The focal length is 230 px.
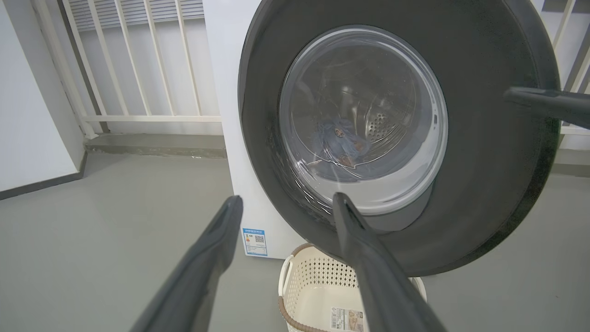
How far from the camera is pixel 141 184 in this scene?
1128 millimetres

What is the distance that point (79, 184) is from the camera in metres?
1.151

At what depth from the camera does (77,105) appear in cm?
142.8

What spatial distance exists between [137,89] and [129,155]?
1.511 ft

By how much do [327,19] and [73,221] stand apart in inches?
46.76

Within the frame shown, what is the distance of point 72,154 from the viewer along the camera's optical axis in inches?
48.29

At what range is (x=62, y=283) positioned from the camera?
0.621 meters

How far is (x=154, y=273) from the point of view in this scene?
2.113 ft

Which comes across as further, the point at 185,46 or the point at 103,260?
the point at 185,46

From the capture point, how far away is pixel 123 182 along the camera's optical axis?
1144 millimetres

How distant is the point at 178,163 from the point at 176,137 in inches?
9.33

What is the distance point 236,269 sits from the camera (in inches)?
25.65

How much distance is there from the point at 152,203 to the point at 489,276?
1.224 metres

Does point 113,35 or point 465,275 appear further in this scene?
point 113,35

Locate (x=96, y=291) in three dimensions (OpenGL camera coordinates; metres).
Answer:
(-0.554, -0.362, -0.595)

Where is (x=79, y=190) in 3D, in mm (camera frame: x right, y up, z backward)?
(-1089, -146, -1091)

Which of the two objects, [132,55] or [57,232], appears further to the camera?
[132,55]
